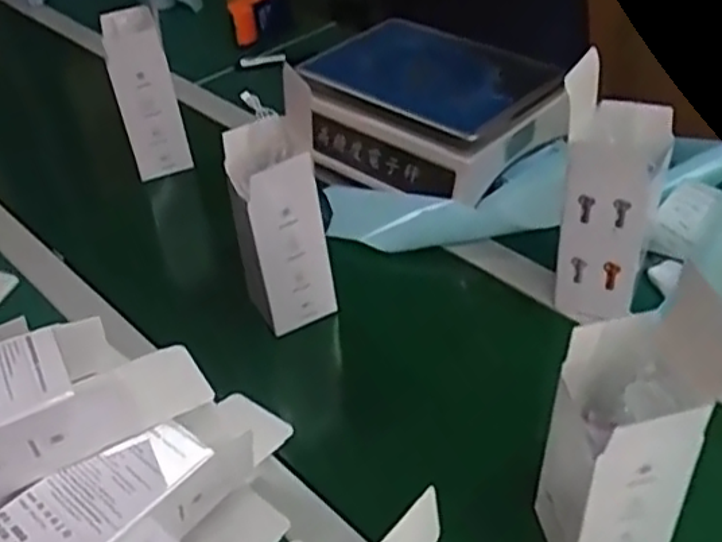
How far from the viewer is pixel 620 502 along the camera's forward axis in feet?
1.63

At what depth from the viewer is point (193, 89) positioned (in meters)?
1.20

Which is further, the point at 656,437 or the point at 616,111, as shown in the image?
the point at 616,111

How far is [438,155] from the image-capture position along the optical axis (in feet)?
2.73

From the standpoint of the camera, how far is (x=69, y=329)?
0.51m

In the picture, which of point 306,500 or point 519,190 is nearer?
point 306,500

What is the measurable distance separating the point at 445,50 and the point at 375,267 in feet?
0.86

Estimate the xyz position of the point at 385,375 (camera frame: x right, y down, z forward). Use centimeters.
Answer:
(3.0, 12.7, 95.0)

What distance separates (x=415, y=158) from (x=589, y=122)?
248 millimetres

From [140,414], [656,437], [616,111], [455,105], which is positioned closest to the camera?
[656,437]

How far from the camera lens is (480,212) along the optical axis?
865 mm

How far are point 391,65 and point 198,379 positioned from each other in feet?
1.59

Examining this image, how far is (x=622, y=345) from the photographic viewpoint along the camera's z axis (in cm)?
49.4

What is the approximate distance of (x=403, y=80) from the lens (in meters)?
0.88

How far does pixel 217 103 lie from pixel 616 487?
3.085 feet

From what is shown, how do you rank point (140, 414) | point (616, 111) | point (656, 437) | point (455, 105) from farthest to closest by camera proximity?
point (455, 105) > point (616, 111) > point (140, 414) > point (656, 437)

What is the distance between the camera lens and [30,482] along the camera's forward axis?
0.48 m

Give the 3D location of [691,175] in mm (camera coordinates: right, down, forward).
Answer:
(344, -99, 817)

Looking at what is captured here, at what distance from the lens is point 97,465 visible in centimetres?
50.1

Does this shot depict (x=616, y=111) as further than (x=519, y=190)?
No

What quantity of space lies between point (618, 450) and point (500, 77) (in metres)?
0.54

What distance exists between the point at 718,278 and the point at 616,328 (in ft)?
0.80

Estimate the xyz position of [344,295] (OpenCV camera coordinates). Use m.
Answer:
(-0.019, 0.029, 0.899)
